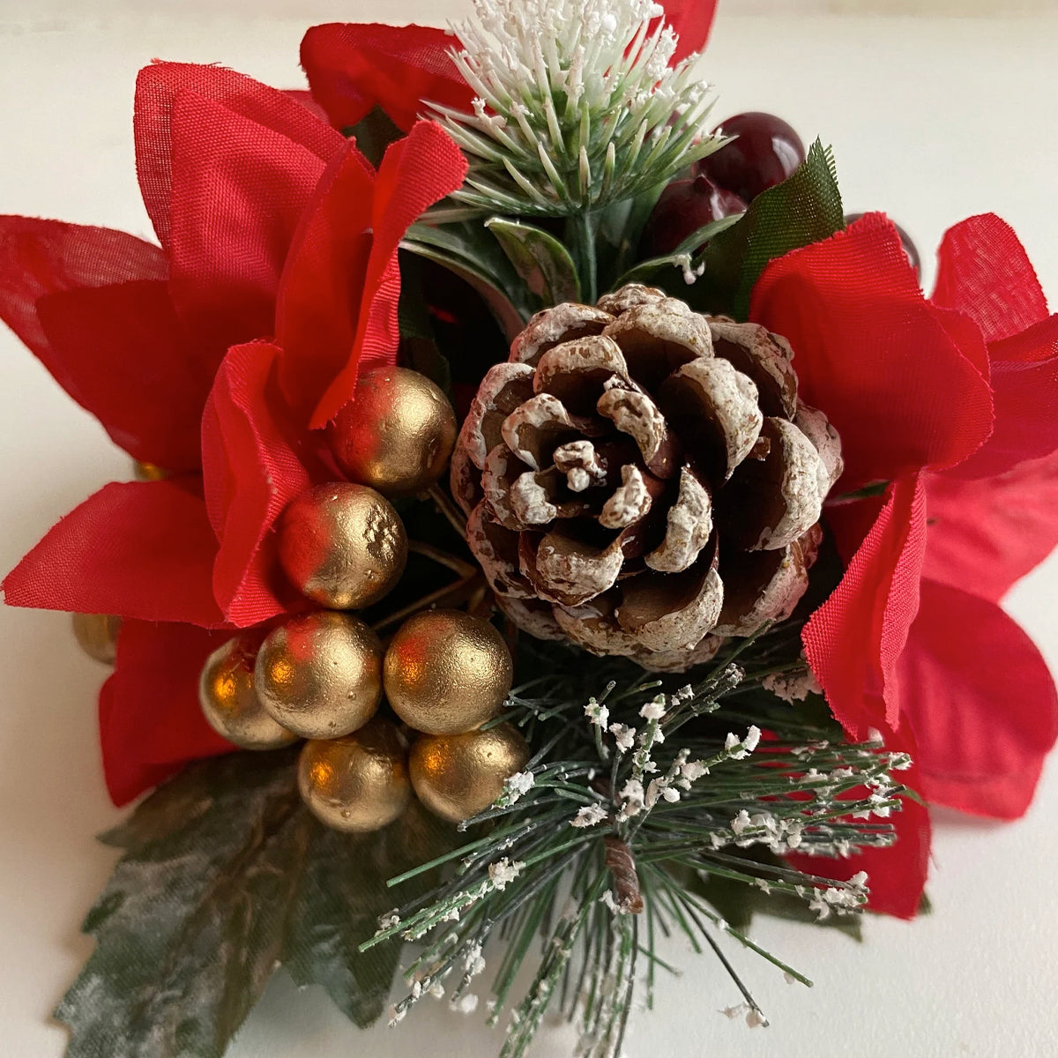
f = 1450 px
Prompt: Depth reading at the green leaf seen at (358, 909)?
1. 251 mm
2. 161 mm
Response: 2

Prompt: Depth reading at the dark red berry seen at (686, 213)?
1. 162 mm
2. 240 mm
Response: 1

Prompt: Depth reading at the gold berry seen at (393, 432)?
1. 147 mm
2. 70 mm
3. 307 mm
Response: 1

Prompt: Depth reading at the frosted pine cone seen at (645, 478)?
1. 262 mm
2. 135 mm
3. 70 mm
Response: 2

